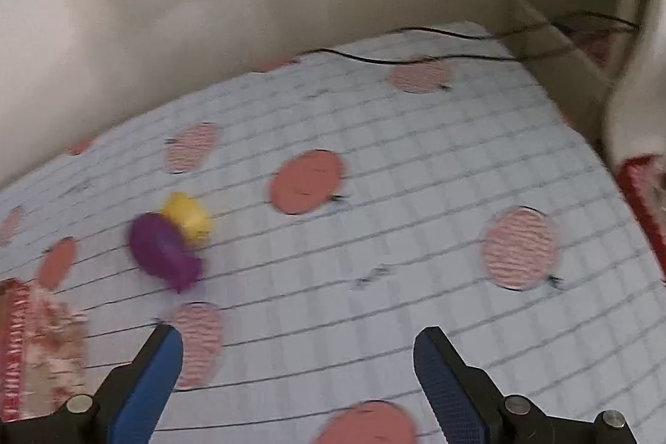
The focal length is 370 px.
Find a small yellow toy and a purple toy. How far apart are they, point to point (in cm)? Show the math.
Small yellow toy: pixel (187, 215), depth ≈ 27.5 cm
Purple toy: pixel (163, 251), depth ≈ 25.8 cm
Gap across the image ≈ 3.0 cm
Depth gap = 27.5 − 25.8 = 1.7 cm
Distance = √(gap across the image² + depth gap²) = √(3.0² + 1.7²) = 3.4 cm
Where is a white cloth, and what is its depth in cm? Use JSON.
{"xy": [408, 227], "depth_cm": 26.3}
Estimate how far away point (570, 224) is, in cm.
22.5
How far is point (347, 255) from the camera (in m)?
0.26
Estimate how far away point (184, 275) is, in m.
0.27
